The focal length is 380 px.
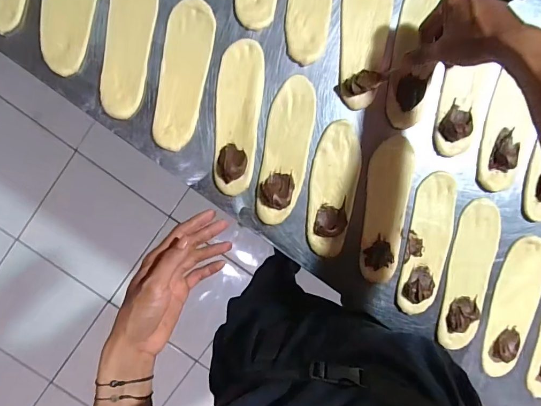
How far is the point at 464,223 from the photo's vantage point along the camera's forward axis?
54.6 cm

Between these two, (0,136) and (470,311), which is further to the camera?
(0,136)

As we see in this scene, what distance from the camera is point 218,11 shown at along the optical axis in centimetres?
52.2

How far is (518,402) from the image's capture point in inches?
22.67

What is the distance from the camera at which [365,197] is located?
54.5 cm

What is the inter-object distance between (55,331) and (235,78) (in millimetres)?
1586

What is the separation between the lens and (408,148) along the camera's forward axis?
53.4cm

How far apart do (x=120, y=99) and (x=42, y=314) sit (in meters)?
1.43

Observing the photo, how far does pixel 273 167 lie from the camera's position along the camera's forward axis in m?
0.54

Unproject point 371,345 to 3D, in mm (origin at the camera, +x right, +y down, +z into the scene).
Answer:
(124, 174, 456)

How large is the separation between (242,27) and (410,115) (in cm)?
26.2

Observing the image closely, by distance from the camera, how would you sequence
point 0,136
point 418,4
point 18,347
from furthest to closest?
point 18,347, point 0,136, point 418,4

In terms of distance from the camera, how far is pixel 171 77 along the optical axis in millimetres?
533

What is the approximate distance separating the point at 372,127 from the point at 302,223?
170 millimetres

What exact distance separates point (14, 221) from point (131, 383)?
1430 millimetres

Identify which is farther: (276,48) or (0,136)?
(0,136)

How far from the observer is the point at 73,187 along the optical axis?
145.7 cm

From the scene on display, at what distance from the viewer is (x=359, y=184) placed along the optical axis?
0.54 m

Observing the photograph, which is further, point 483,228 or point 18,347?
point 18,347

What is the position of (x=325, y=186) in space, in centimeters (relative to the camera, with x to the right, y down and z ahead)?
(7.9, -2.4, 53.7)

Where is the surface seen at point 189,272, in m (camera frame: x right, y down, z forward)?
(-0.103, 0.088, 0.481)

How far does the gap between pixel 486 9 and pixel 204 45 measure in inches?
13.55

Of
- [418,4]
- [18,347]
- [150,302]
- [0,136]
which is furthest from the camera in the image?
[18,347]
